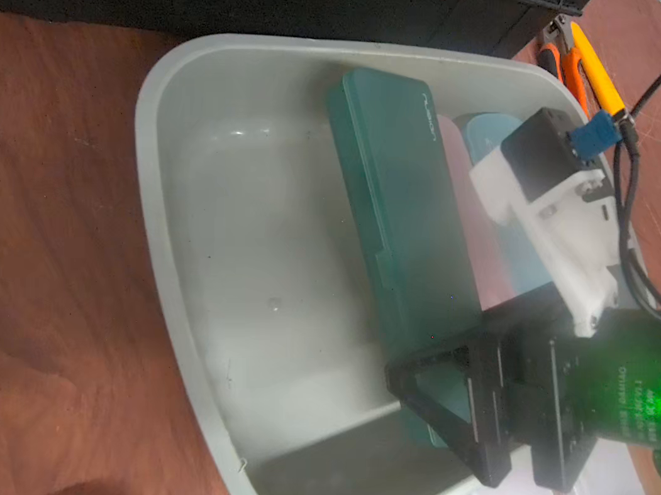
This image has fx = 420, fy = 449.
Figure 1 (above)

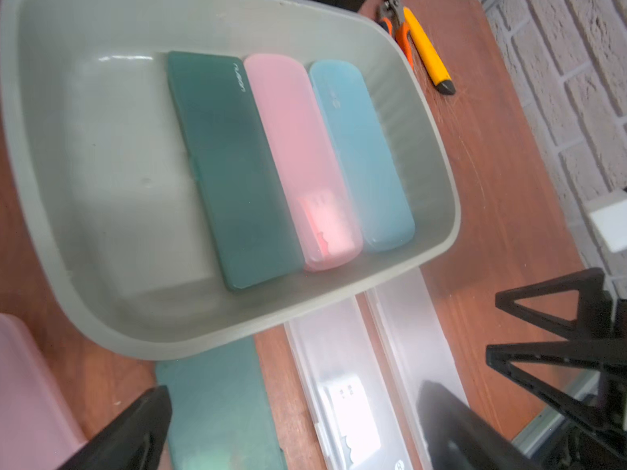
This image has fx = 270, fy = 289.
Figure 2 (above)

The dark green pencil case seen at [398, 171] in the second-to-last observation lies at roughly 244 millimetres from the camera.
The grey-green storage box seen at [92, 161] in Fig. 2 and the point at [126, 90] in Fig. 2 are 68 millimetres apart.
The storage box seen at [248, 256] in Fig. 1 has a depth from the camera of 271 millimetres.
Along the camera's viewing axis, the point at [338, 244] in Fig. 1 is 293 millimetres out.
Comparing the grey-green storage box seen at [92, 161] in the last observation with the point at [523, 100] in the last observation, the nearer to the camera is the grey-green storage box seen at [92, 161] in the last observation.
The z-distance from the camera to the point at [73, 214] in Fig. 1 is 259 millimetres.
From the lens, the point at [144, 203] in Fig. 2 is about 205 millimetres away.
